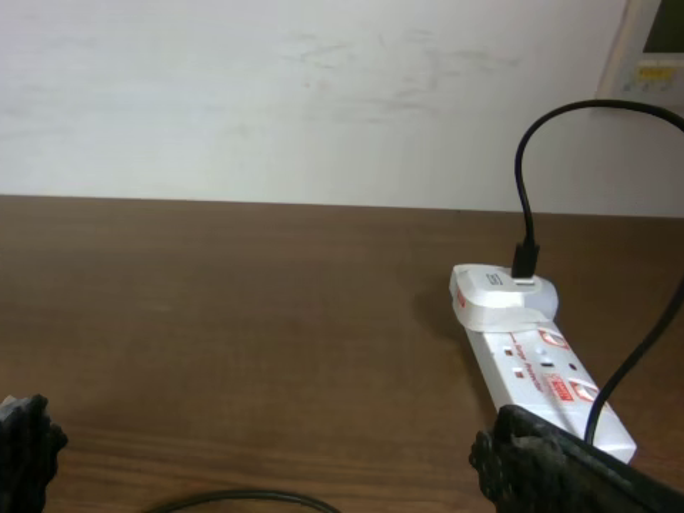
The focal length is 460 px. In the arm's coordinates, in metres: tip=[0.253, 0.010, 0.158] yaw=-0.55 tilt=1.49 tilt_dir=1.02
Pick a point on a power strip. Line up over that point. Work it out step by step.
Power strip: at (532, 369)
Where the gripper would land: below the image
Gap right in the image ~ 0.175 m
Gap up in the image ~ 0.173 m
Image right, in the arm's axes = (cos(yaw), sin(yaw)) = (cos(-0.55), sin(-0.55)) = (0.853, -0.523)
Image up, in the arm's axes = (-sin(yaw), cos(yaw)) = (0.523, 0.853)
Move = gap right * image right + gap up * image up = 0.175 * (0.853, -0.523) + 0.173 * (0.523, 0.853) = (0.240, 0.056) m
New position = tip + move = (0.253, 0.010) + (0.240, 0.056) = (0.493, 0.066) m
Distance to move = sqrt(0.240**2 + 0.056**2) = 0.246 m
Already lined up (within 0.02 m)? 0.246 >= 0.02, so no
